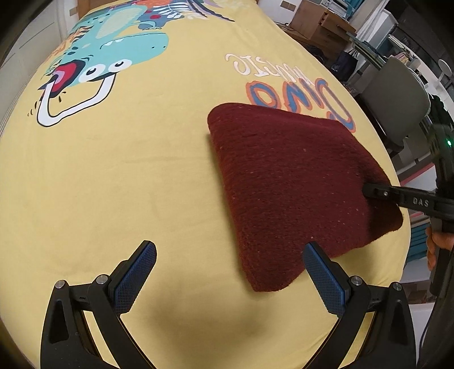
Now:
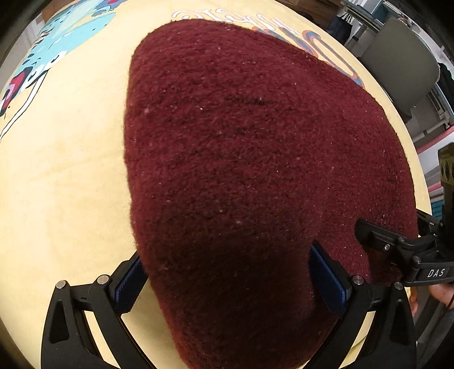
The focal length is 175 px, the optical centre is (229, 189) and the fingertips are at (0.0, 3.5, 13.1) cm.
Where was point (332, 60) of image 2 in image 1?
[334, 108]
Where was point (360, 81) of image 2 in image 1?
[353, 124]
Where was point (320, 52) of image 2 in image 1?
[326, 101]
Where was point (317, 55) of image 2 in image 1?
[323, 107]
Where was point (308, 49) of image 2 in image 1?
[318, 101]
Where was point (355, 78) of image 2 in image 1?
[349, 122]
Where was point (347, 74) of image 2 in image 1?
[343, 121]
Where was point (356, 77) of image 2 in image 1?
[350, 121]
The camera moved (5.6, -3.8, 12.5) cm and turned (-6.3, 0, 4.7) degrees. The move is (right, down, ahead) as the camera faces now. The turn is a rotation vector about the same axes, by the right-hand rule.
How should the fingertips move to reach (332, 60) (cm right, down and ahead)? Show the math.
Same point in image 1: (334, 108)
Lens distortion: too large to triangulate
Depth by eye ≈ 15.4 cm
Right of the camera ≈ 13.8 cm
Down from the camera ≈ -17.2 cm
Offset = (right, down, depth) - fingertips = (13.8, -17.2, 15.4) - (0.0, 3.5, 13.1) = (13.8, -20.7, 2.3) cm
Would the fingertips close on that exact spot? no
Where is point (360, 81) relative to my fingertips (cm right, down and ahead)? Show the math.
Same point in image 1: (353, 124)
Lens distortion: too large to triangulate
Depth by eye ≈ 15.5 cm
Right of the camera ≈ 18.4 cm
Down from the camera ≈ -15.1 cm
Offset = (right, down, depth) - fingertips = (18.4, -15.1, 15.5) - (0.0, 3.5, 13.1) = (18.4, -18.6, 2.4) cm
Would the fingertips close on that exact spot? no
